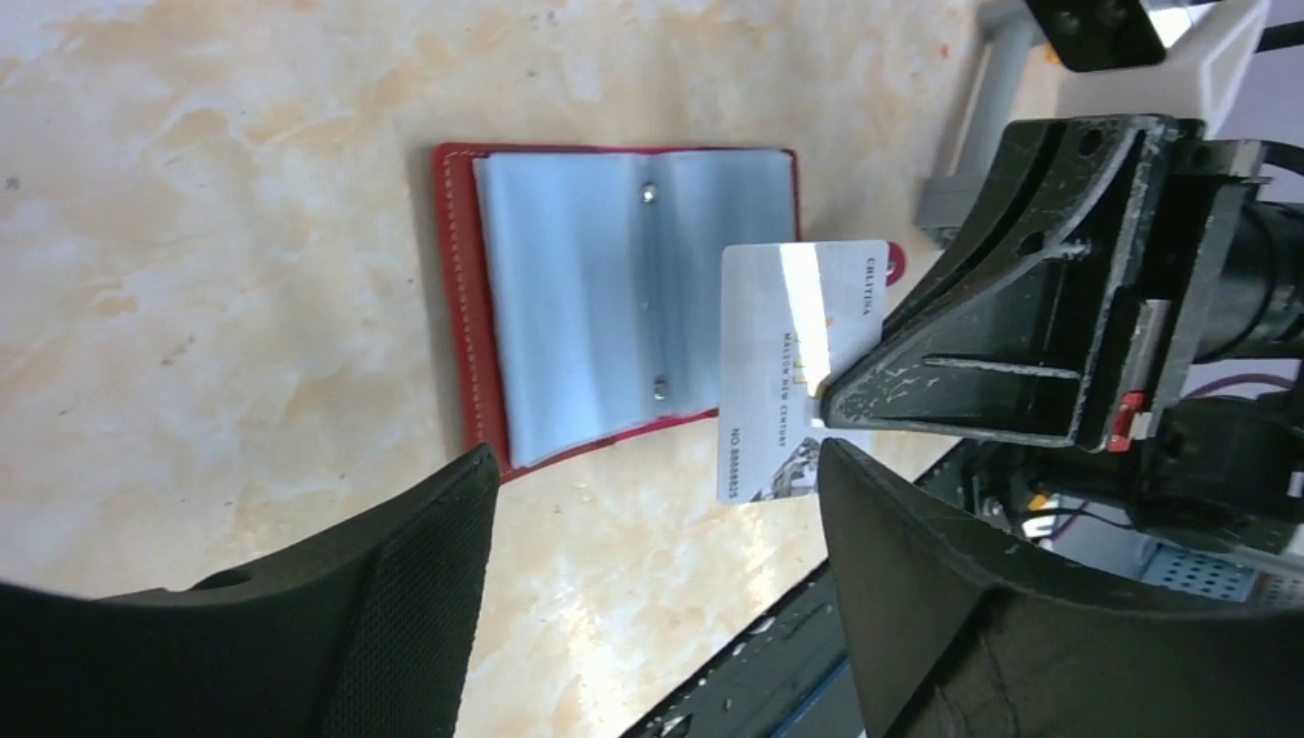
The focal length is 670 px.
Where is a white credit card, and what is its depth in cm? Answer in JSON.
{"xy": [778, 385], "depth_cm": 20.8}
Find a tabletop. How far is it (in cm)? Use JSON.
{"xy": [216, 260], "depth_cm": 16.2}
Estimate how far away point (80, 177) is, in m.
0.14
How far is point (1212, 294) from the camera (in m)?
0.19
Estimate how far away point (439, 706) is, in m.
0.11
